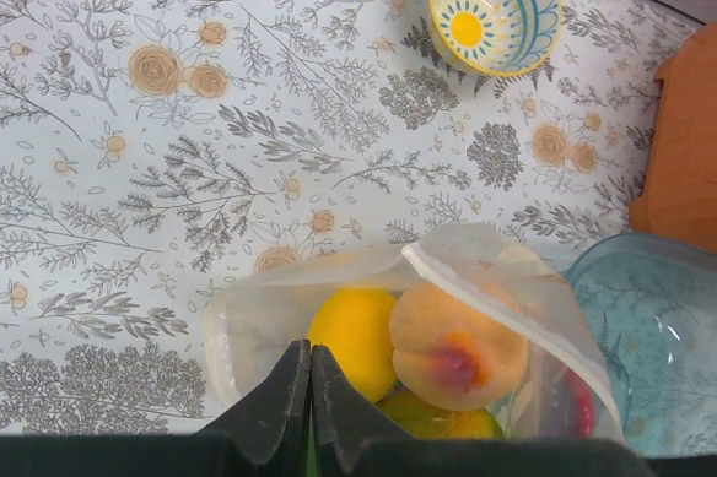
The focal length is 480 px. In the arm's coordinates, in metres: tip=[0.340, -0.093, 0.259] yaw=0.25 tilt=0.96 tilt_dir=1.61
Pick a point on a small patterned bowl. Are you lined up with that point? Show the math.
Small patterned bowl: pixel (496, 27)
Where the gripper would land, going straight down: (230, 336)
Gap right in the picture ~ 0.229 m
Gap up in the picture ~ 0.276 m
Picture right, in the arm's axes = (cos(yaw), sin(yaw)) = (cos(0.25), sin(0.25)) = (0.969, 0.247)
Picture up, in the arm's axes = (-sin(yaw), cos(yaw)) = (-0.247, 0.969)
Move = gap right * picture right + gap up * picture up = 0.229 * (0.969, 0.247) + 0.276 * (-0.247, 0.969) = (0.154, 0.324) m
Target = tip + move = (0.340, -0.093) + (0.154, 0.324) = (0.494, 0.231) m
Length of the move = sqrt(0.154**2 + 0.324**2) = 0.359 m
Lined up (within 0.02 m)? 0.359 >= 0.02, so no
